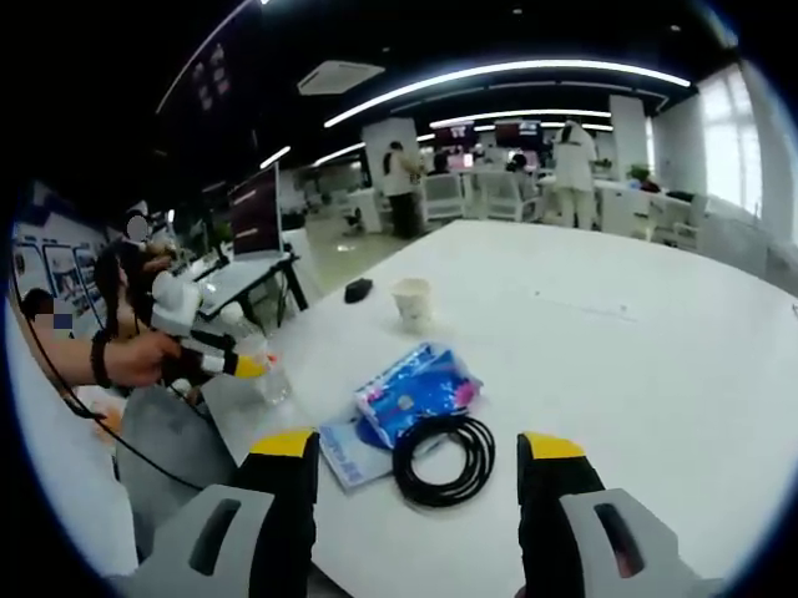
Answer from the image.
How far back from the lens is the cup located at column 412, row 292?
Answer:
Roughly 491 mm.
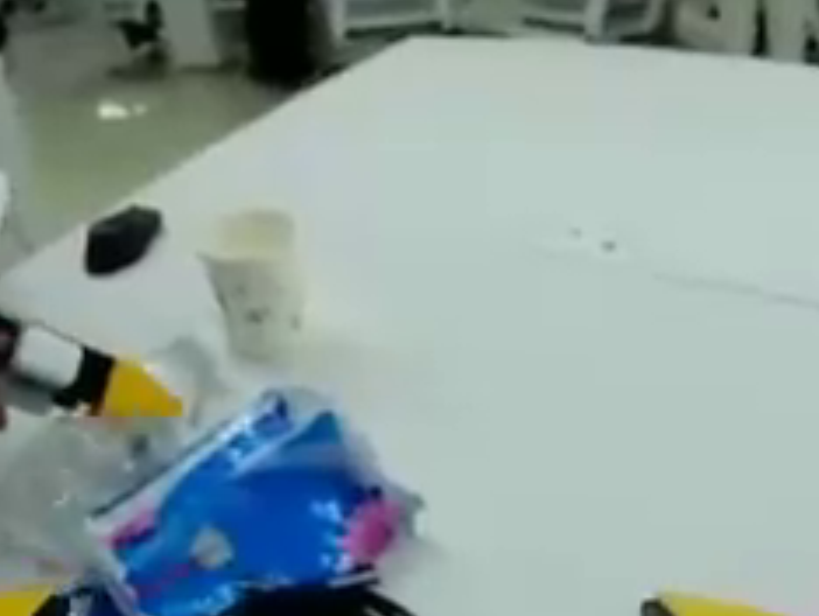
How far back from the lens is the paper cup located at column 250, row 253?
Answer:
Roughly 506 mm.
